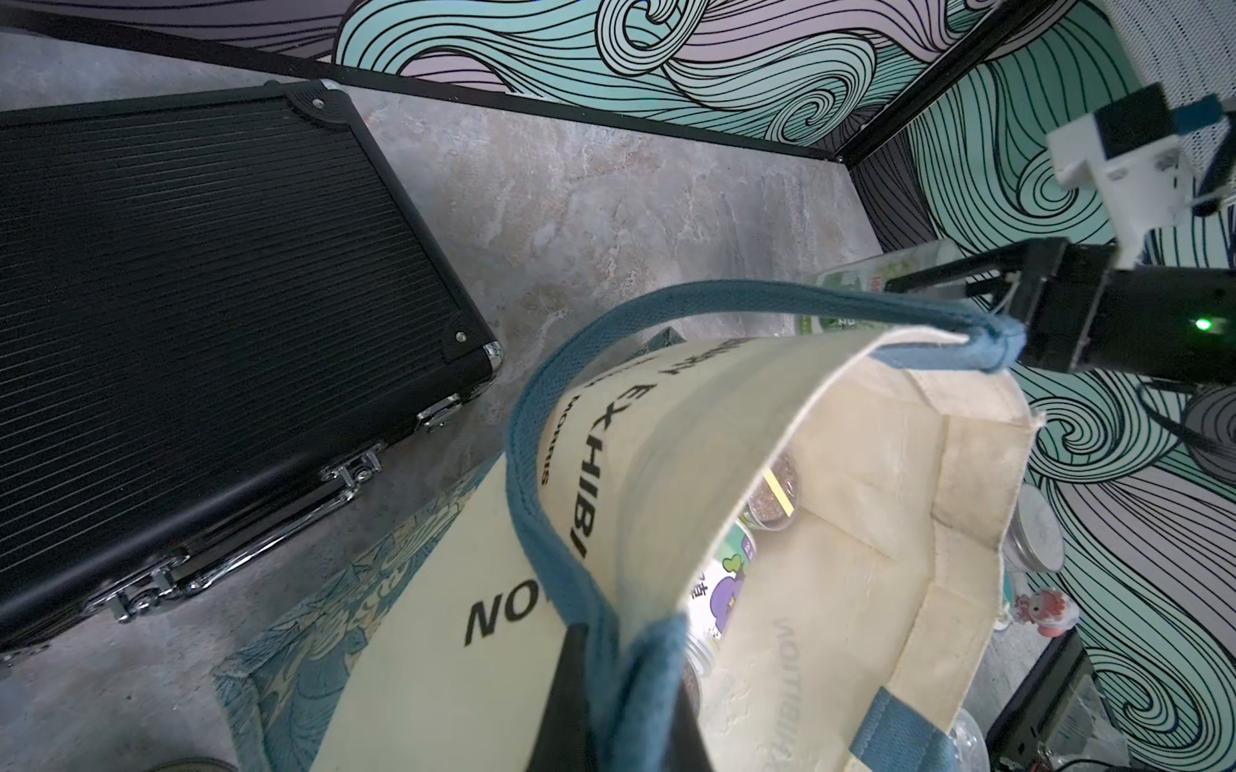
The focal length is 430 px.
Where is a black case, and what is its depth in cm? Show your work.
Pixel: (199, 335)
Edges: (203, 93), (257, 557)
Size in the image = sqrt((257 - 203)^2 + (557 - 93)^2) = 467 px
True size ≈ 23.9 cm
Depth = focal length * true size / size in the image = 430 * 23.9 / 467 = 22.0 cm
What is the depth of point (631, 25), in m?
0.432
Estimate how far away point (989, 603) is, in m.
0.235
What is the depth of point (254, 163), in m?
0.240
